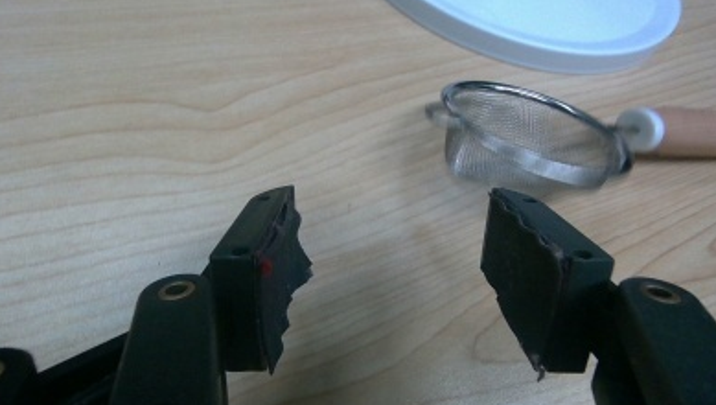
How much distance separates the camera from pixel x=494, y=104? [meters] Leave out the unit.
0.169
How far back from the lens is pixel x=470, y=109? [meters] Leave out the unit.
0.165
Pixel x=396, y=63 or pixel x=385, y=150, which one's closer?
pixel x=385, y=150
